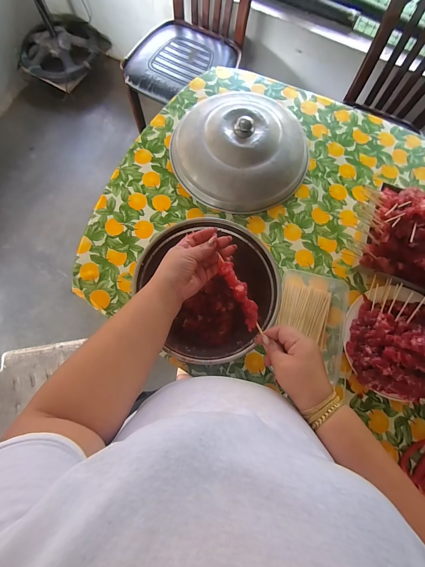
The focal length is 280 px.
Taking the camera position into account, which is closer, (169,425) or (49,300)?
(169,425)

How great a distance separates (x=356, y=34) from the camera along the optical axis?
1153 mm

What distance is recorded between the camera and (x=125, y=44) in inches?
61.89

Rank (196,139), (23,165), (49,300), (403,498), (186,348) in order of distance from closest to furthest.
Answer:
(403,498) → (186,348) → (196,139) → (49,300) → (23,165)

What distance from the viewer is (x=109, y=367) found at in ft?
1.089

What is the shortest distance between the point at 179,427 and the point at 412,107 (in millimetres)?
1506

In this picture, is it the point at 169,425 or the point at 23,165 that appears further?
the point at 23,165

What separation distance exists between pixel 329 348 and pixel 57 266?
131.5cm

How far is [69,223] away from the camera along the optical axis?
1.456 metres

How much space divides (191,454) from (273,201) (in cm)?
63.2

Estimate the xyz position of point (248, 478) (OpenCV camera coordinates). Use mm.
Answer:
(26, 137, 197)

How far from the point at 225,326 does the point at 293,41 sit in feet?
4.450

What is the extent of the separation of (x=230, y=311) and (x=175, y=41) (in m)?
1.286

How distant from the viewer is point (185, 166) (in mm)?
702

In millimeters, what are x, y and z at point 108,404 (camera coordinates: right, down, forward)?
(-122, 142, 330)

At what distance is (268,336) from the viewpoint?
1.395 ft

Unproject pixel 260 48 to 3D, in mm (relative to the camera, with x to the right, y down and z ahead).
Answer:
(223, -1085, 1295)

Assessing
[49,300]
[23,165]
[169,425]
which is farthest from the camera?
[23,165]

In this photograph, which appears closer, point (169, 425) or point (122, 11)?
point (169, 425)

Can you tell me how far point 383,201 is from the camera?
2.154 ft

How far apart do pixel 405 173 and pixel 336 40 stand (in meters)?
0.800

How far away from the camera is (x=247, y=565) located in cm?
15.6

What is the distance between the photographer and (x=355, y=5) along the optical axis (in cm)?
113.9
